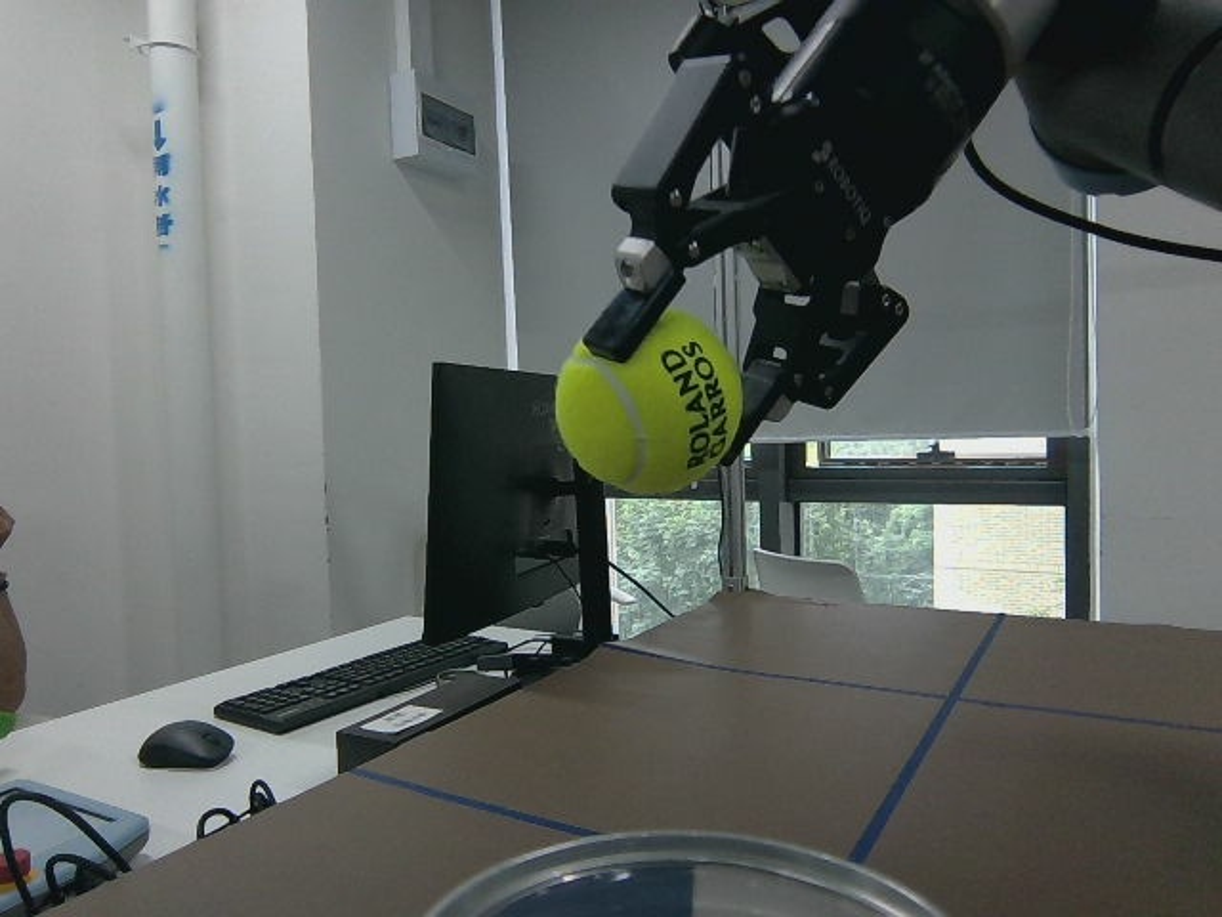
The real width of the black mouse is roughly 57 mm.
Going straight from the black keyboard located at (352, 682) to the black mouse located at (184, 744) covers 274 mm.
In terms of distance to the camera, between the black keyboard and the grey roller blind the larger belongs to the grey roller blind.
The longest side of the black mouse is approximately 102 mm.
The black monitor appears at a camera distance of 1122 mm.
